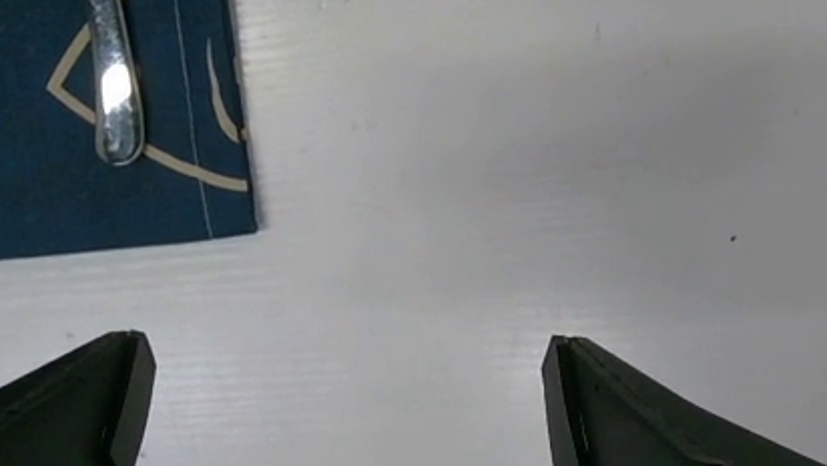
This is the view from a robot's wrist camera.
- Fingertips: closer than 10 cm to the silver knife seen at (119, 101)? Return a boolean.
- False
